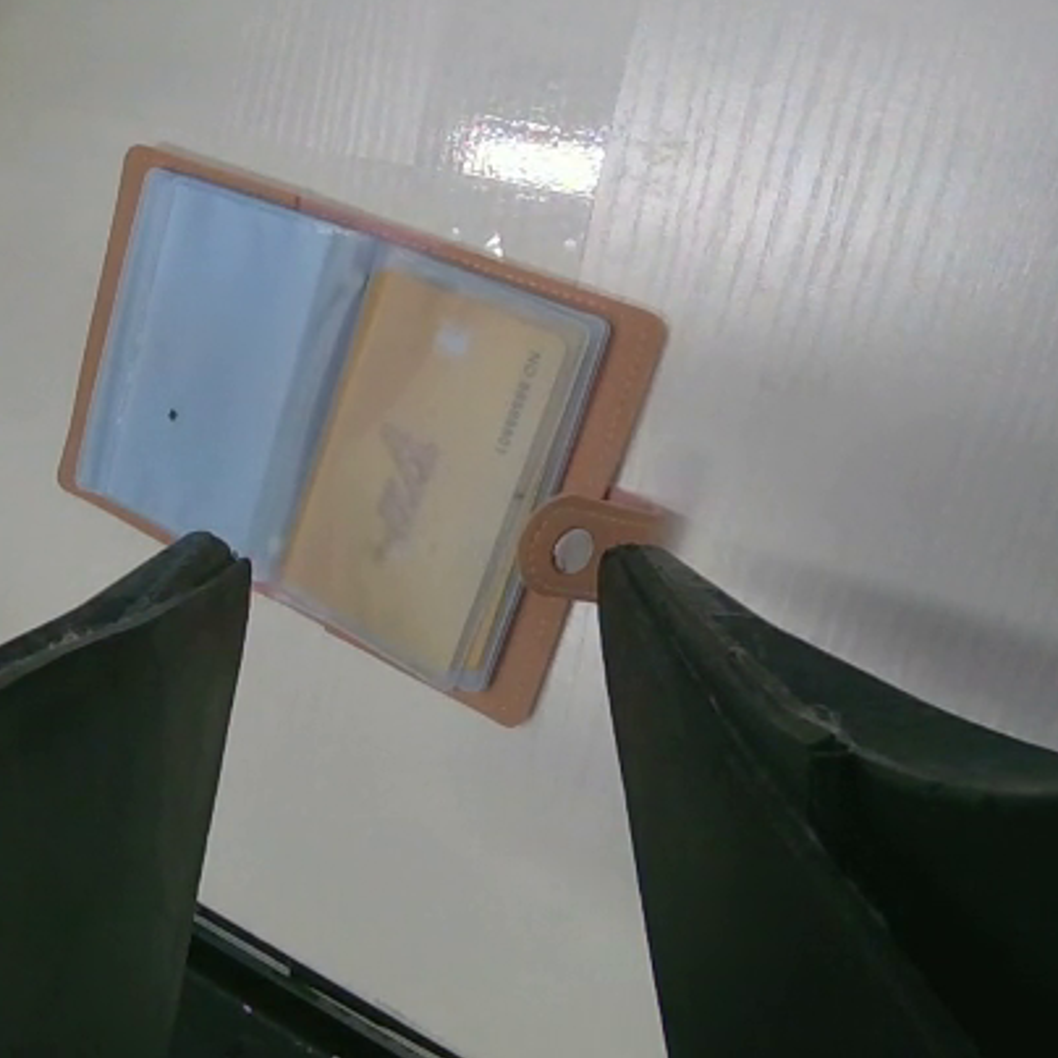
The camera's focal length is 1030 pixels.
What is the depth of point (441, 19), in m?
0.248
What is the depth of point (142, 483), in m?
0.294
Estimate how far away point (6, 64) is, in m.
0.313
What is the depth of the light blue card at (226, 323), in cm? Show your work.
Real span ≈ 9.5 cm
Opposite edges: (162, 524), (265, 202)
Span in the image = √((265 - 162)² + (524 - 202)²) = 338 px
Distance from the camera = focal length · real span / span in the image = 1030 · 9.5 / 338 = 28.9 cm
